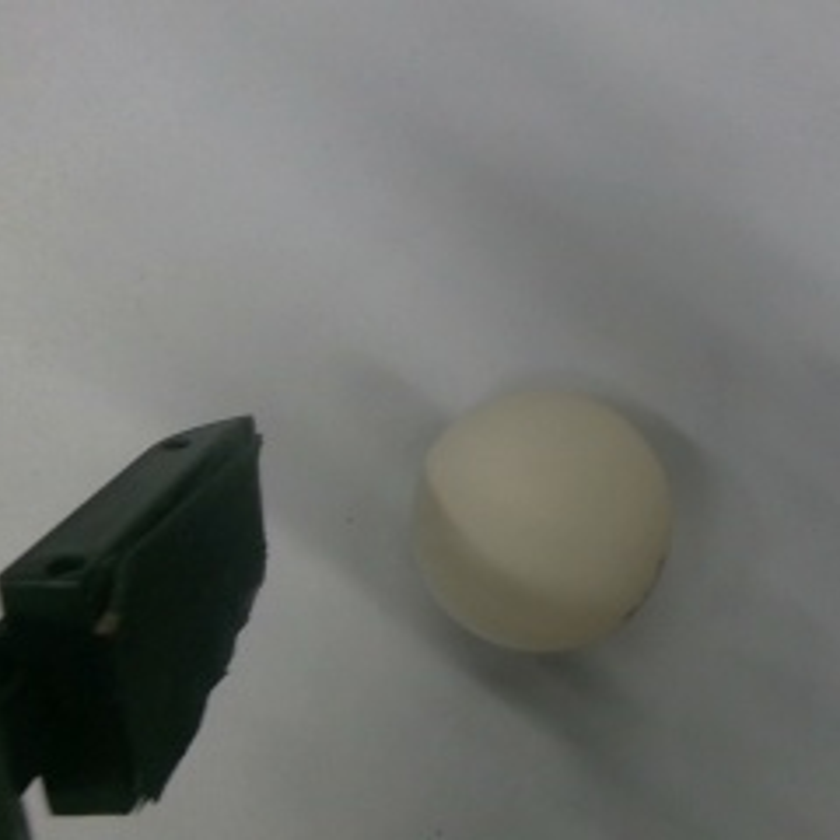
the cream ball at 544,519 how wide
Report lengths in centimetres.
3.8 cm
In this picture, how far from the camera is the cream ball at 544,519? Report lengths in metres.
0.102 m
